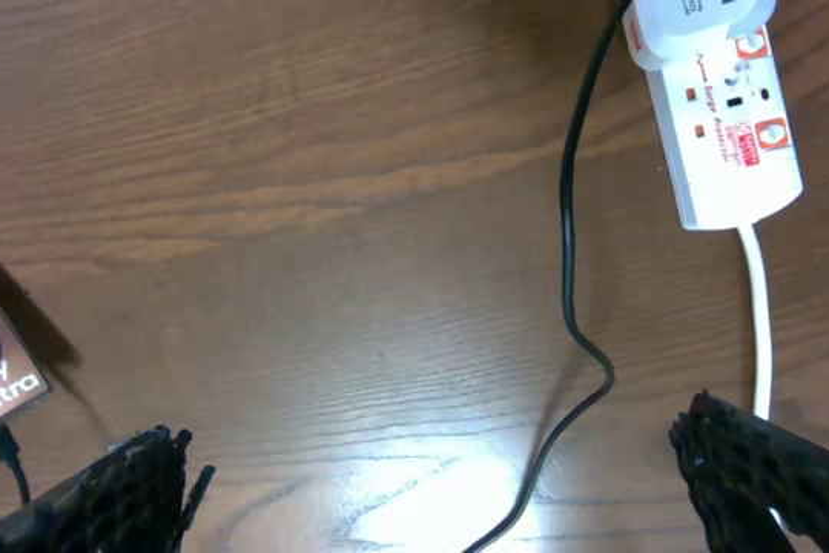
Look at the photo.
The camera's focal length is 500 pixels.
tool tip to the socket seen at x=725, y=123 (mm) ... 293
